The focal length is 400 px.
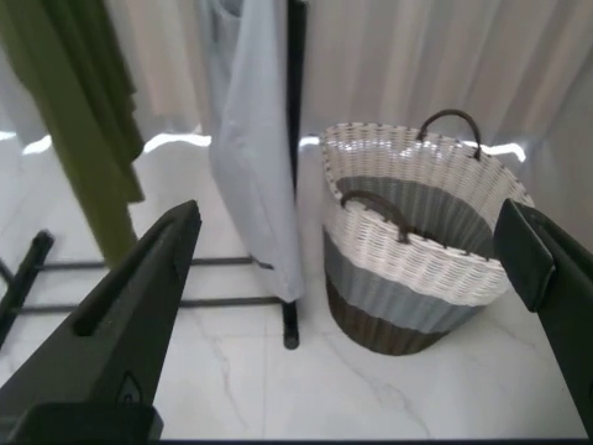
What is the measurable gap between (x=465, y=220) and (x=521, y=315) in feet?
1.28

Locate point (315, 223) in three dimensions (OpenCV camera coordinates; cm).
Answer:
(6.7, 0.0, 132.2)

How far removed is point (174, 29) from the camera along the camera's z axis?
4.325 ft

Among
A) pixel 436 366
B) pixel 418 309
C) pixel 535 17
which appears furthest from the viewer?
pixel 535 17

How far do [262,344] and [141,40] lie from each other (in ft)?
3.48

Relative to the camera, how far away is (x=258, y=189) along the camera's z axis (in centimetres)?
63.5

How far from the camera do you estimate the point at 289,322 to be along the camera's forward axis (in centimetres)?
103.6

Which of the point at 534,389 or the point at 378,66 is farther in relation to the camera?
the point at 378,66

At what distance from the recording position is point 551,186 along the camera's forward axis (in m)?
1.46

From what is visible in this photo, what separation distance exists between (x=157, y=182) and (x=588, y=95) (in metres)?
1.54

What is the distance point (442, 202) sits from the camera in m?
1.00

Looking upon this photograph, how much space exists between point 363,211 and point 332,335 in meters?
0.46

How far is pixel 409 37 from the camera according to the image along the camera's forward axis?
1348 mm

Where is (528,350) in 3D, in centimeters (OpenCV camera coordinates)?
(62.9, 34.7, 103.8)

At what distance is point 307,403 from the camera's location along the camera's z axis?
0.92 metres

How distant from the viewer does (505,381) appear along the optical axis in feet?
3.20

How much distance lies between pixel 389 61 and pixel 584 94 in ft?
2.31

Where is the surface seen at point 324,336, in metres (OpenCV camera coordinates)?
(0.075, 0.297, 1.042)

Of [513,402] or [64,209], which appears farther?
[64,209]

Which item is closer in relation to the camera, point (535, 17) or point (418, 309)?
point (418, 309)

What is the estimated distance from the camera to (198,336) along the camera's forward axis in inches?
40.56

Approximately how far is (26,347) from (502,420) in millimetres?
1155

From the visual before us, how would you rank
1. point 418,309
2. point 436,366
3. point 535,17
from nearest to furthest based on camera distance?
point 418,309 < point 436,366 < point 535,17
